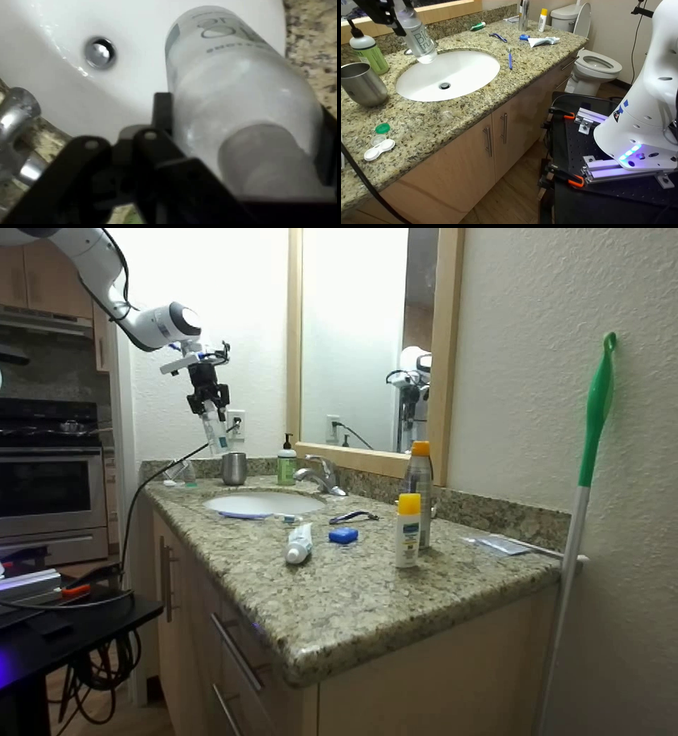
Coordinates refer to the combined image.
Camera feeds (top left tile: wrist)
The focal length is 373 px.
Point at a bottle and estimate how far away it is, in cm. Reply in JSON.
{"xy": [237, 81], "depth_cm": 14.0}
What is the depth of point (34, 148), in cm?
48.8
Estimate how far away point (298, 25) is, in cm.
35.3
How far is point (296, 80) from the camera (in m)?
0.141
